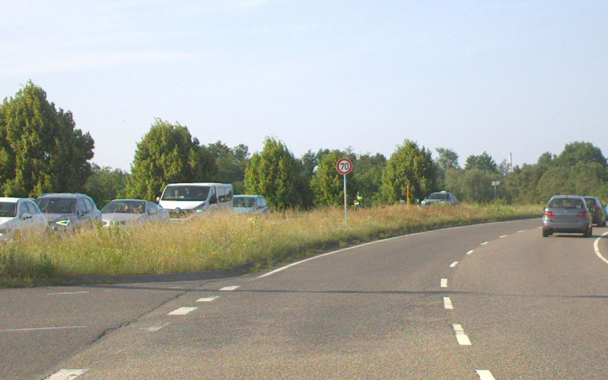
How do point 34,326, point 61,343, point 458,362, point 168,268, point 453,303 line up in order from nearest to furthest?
point 458,362 < point 61,343 < point 34,326 < point 453,303 < point 168,268

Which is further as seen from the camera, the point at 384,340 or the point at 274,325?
the point at 274,325

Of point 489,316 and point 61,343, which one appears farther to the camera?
point 489,316

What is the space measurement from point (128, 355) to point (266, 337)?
2.57 metres

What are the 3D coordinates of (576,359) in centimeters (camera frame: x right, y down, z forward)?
(264, 163, 1697)

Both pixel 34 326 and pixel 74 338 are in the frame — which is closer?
pixel 74 338

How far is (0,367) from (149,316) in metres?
6.80

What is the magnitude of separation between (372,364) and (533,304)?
31.5 feet

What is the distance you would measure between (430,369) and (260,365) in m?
1.52

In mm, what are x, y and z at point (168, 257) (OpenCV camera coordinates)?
(-2416, 1202, 31508)

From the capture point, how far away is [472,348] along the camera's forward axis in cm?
1796

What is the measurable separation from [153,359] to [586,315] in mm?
8363

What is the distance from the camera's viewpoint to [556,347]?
59.2ft

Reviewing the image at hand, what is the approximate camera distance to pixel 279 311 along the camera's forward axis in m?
23.2

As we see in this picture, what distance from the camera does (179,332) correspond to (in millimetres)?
19548

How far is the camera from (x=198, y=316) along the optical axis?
22.2 m

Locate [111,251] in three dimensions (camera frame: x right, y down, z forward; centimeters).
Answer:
(-333, 106, 3060)

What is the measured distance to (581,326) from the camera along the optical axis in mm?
21069

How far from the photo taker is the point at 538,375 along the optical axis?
595 inches

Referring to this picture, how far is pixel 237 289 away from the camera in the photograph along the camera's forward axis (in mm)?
28732

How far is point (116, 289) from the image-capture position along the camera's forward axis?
27561 millimetres

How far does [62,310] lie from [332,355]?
6.86 metres

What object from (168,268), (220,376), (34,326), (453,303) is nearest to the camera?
(220,376)
